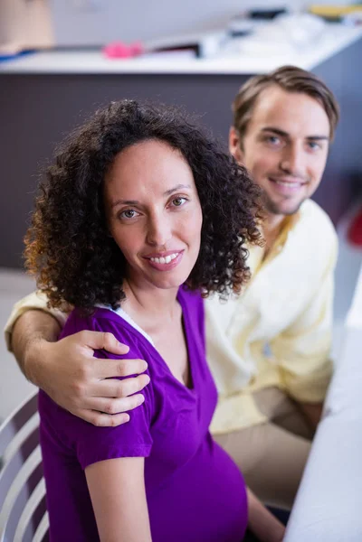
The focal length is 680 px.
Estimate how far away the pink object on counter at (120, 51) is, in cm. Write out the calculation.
Endpoints: (102, 50), (144, 50)
Real span ≈ 15.2 cm
Apparent span = 144 - 102 = 42 px
Distance from the camera = focal length · real span / apparent span = 680 · 15.2 / 42 = 246.1 cm
